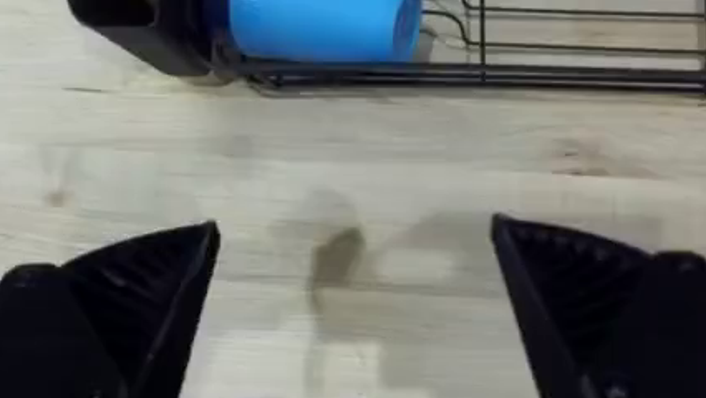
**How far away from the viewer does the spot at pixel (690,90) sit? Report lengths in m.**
around 0.435 metres

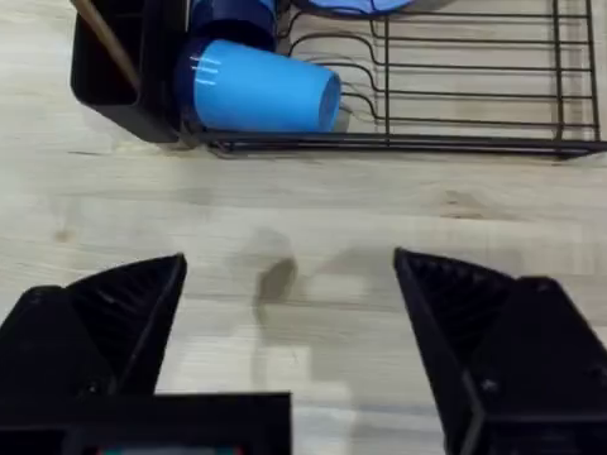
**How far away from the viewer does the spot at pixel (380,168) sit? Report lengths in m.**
around 0.447 metres

